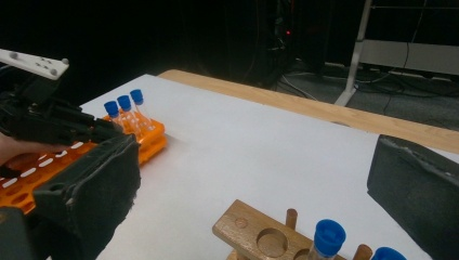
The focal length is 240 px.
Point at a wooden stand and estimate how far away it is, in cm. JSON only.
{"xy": [262, 238], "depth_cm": 18.3}
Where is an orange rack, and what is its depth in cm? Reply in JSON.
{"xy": [17, 186], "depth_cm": 30.8}
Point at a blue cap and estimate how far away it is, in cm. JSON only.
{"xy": [330, 233], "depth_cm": 13.5}
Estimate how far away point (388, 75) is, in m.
1.848
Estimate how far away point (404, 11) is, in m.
1.518
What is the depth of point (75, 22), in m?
1.083
